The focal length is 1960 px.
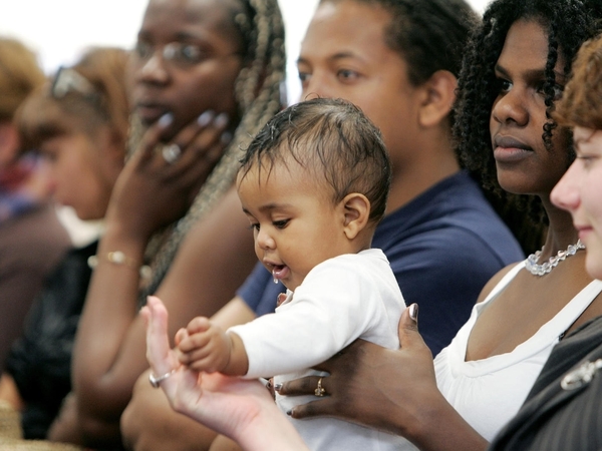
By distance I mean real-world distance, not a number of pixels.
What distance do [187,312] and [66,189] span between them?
221 cm

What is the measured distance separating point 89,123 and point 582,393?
16.0 ft

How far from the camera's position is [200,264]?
208 inches

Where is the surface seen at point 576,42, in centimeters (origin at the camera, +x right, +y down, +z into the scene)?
(48, -32, 345)

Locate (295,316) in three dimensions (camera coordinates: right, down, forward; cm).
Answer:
(-1, 13, 289)

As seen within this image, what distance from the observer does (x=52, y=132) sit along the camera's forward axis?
7378mm

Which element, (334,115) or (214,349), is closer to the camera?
(214,349)

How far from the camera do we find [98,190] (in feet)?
24.2

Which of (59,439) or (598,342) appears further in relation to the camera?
(59,439)

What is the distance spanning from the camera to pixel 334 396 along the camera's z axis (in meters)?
3.22

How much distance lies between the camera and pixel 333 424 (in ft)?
10.8

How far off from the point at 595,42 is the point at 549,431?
1.93ft

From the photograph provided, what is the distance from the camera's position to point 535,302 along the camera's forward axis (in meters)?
3.55

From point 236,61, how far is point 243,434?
3158 millimetres

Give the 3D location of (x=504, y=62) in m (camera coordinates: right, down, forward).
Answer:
(0.38, -0.30, 3.65)

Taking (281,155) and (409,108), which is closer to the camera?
(281,155)

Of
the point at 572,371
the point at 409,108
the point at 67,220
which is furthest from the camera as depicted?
the point at 67,220

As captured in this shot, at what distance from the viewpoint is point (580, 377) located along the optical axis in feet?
8.53

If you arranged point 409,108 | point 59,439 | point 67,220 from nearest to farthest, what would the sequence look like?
1. point 409,108
2. point 59,439
3. point 67,220

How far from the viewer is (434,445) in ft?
10.4

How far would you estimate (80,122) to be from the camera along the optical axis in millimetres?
7299

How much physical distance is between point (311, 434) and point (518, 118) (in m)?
0.69

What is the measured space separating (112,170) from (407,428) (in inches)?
169
